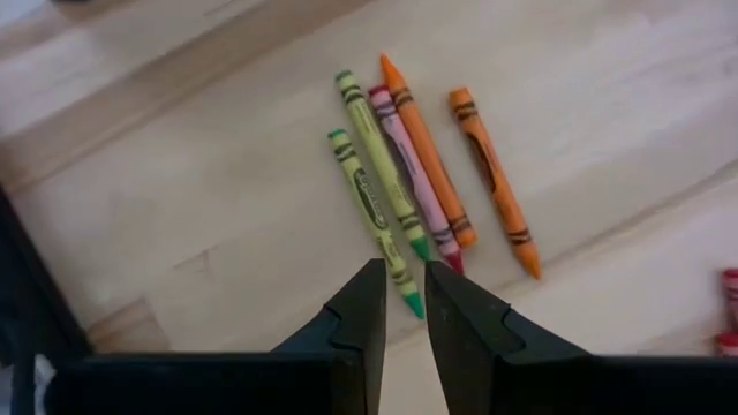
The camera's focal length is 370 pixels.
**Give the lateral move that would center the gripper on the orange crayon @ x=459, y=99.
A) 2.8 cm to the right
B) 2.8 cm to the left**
A) 2.8 cm to the right

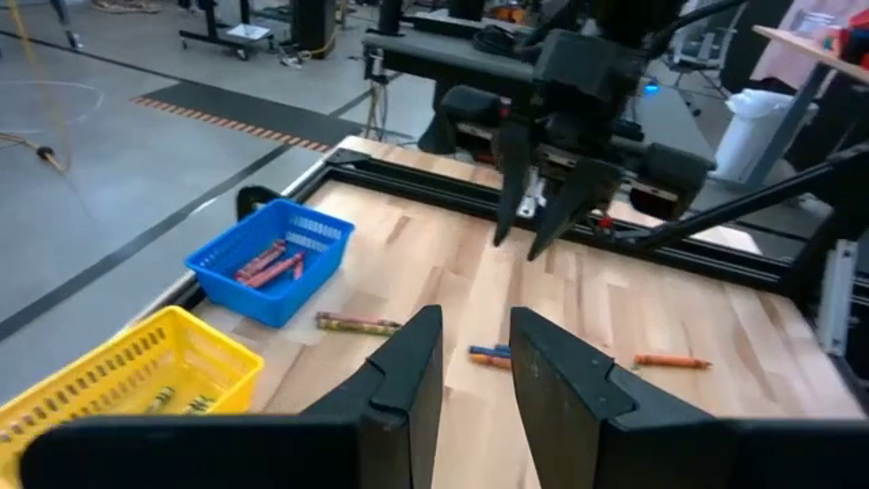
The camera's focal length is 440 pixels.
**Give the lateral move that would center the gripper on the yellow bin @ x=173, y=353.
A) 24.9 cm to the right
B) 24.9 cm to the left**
B) 24.9 cm to the left

